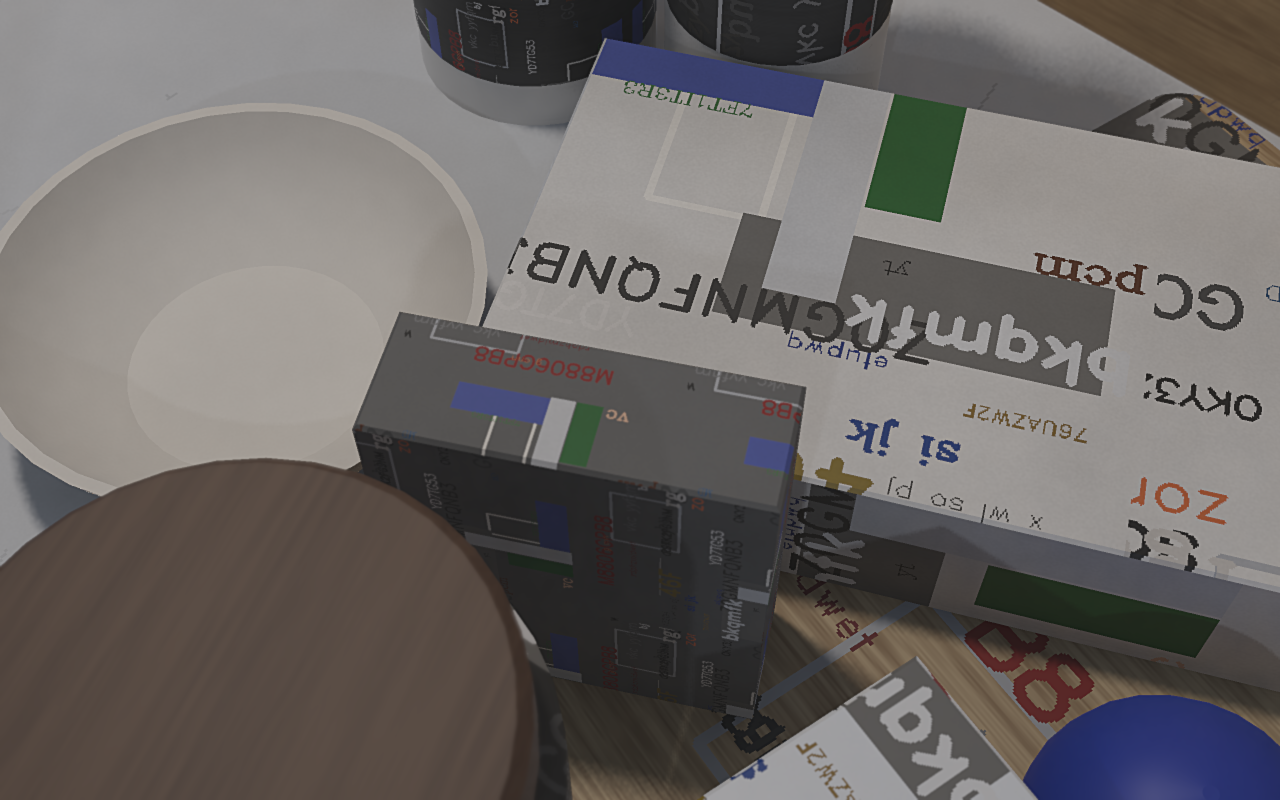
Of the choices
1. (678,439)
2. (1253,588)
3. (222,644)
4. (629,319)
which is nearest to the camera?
(222,644)

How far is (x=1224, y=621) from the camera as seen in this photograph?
32.5 cm

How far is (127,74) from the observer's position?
453 mm

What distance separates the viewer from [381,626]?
0.198m

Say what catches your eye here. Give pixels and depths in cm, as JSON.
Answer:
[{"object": "box", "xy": [600, 497], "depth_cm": 27.7}]

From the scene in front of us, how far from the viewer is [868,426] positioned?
333 millimetres

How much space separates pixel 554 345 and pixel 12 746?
0.125m

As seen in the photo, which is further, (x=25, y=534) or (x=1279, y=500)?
(x=25, y=534)

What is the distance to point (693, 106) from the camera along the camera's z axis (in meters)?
0.387

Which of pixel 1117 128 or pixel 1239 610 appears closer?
pixel 1239 610

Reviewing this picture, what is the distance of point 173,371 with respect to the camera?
1.274 feet

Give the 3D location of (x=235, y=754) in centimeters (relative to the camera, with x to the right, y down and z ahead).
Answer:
(-4.9, 4.3, 18.9)

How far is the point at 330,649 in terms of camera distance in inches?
7.74

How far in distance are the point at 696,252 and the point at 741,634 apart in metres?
0.096

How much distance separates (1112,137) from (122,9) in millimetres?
288

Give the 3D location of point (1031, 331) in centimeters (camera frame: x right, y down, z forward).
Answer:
(8.6, -1.5, 34.7)

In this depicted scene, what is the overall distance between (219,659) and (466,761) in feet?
0.113

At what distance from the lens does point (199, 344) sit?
393 mm
